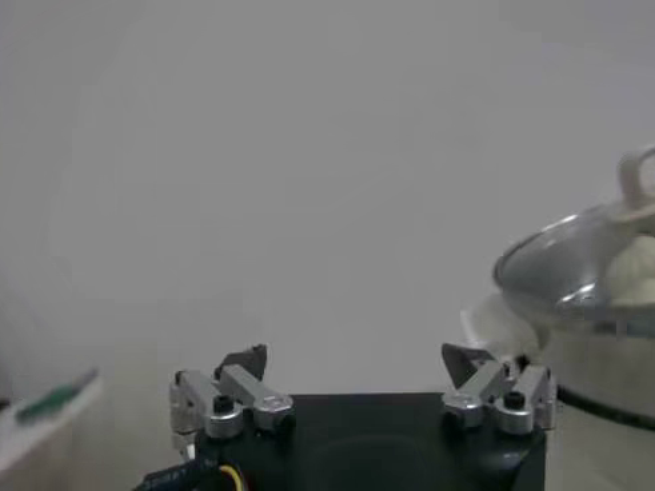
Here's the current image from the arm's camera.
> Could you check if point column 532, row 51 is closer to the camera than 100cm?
yes
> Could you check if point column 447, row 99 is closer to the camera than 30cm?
no
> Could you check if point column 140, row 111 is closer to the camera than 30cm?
no
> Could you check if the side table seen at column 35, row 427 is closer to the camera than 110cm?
yes
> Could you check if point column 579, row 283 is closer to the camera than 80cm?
yes
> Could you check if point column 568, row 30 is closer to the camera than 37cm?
no
